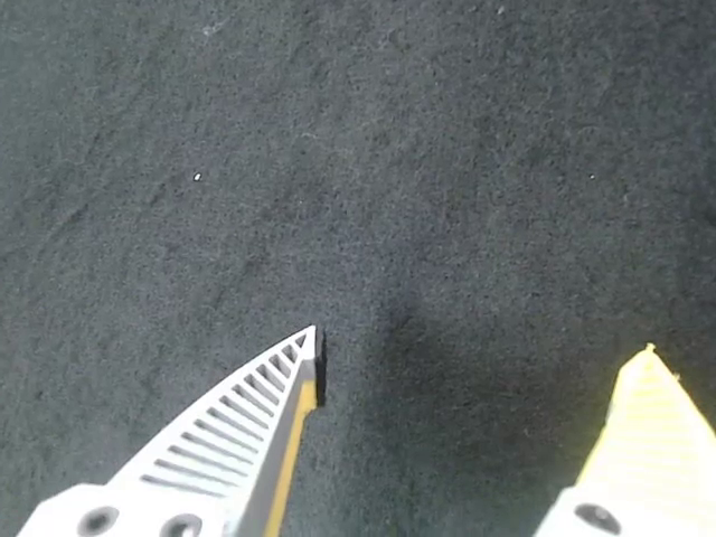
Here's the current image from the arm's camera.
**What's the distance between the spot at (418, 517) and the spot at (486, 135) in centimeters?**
about 10.5 cm

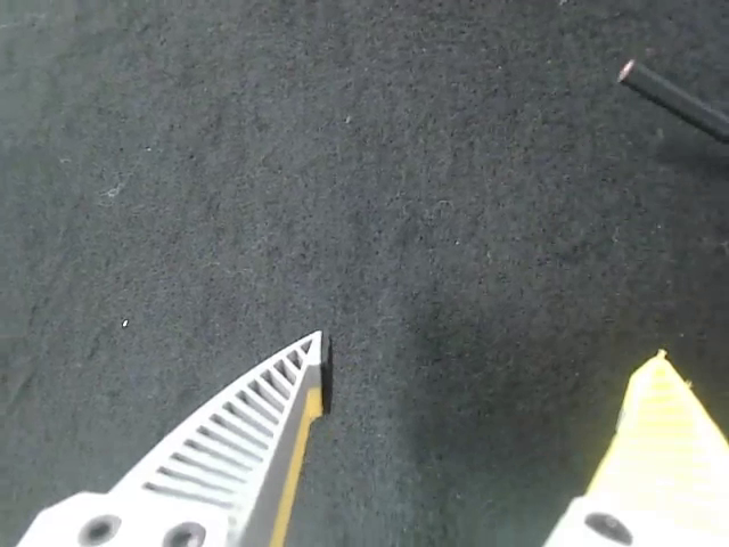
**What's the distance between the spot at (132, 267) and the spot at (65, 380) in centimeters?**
about 4.7 cm

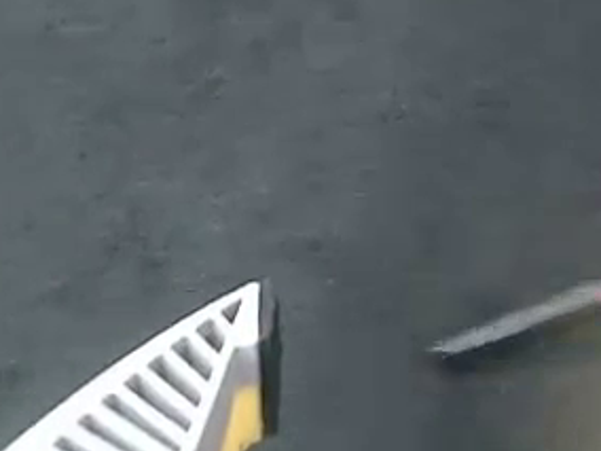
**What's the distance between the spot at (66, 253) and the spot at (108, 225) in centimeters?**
about 0.9 cm

